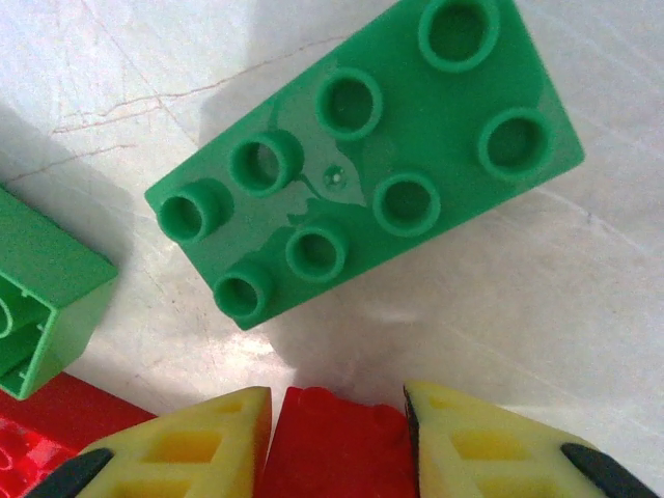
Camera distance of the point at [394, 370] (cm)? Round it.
10 cm

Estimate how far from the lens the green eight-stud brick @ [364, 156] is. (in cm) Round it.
6 cm

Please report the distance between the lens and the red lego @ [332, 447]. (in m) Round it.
0.08 m

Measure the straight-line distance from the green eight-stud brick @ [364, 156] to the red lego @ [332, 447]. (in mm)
59 mm

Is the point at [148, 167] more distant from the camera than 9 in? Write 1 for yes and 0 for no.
0

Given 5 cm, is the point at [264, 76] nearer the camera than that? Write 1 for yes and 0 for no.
0

